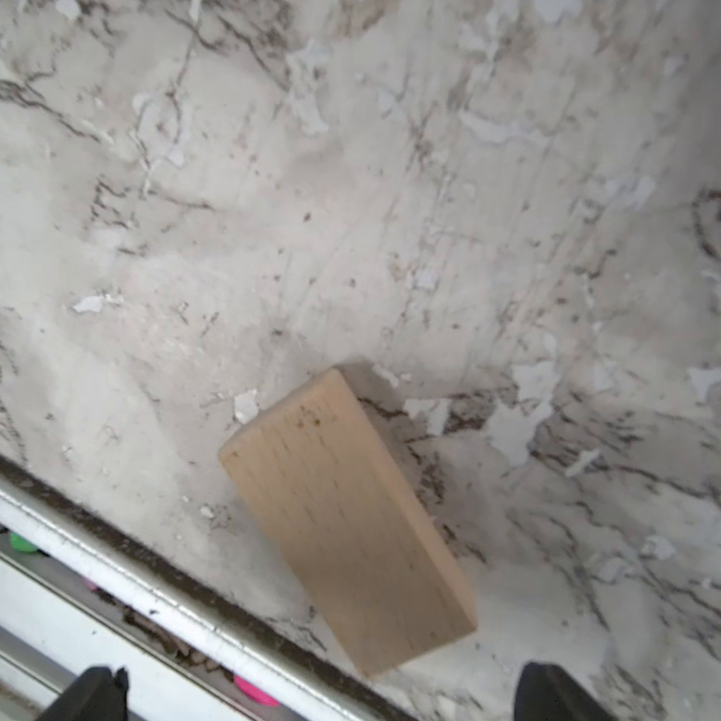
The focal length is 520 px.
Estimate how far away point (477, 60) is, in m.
0.094
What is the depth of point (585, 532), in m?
0.112
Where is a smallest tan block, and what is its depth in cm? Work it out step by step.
Location: (322, 487)
Edges: (273, 406), (427, 651)
Span in pixels = sqrt((427 - 273)^2 + (651 - 406)^2) = 289 px
Physical span ≈ 5.8 cm
Distance from the camera = focal length * physical span / span in pixels = 520 * 5.8 / 289 = 10.4 cm
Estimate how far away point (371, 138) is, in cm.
10.1
